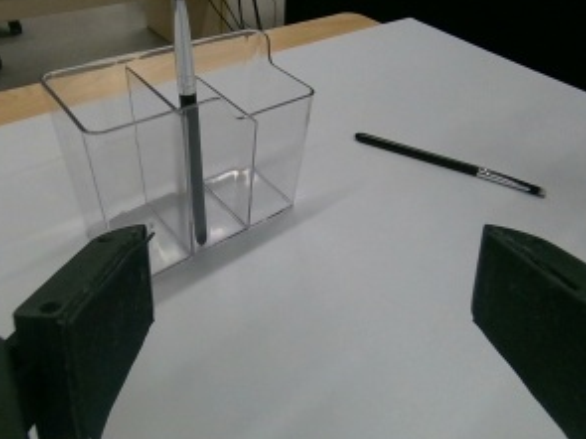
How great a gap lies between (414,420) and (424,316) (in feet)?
0.200

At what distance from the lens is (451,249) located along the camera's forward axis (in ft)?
0.947

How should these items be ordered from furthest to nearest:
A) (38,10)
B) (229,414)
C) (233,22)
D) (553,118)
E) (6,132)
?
(233,22)
(38,10)
(553,118)
(6,132)
(229,414)

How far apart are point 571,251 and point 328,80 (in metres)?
0.267

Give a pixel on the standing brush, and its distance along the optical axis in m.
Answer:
[193,144], 0.201 m

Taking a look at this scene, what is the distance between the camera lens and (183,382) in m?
0.200

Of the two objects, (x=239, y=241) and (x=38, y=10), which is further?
(x=38, y=10)

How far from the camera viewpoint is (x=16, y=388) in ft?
0.194

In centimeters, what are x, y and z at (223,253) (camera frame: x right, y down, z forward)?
(-4.3, 2.1, 26.1)

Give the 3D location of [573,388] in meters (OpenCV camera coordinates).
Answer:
(0.046, 0.028, 0.073)

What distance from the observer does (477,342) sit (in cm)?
23.8

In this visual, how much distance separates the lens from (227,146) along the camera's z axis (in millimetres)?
217

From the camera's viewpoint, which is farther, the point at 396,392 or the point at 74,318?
the point at 396,392

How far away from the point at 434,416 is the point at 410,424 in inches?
0.51

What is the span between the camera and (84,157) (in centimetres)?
18.2

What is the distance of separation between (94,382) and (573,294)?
7.9 centimetres

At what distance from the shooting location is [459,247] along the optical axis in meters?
0.291

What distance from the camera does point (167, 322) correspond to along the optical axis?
0.726ft
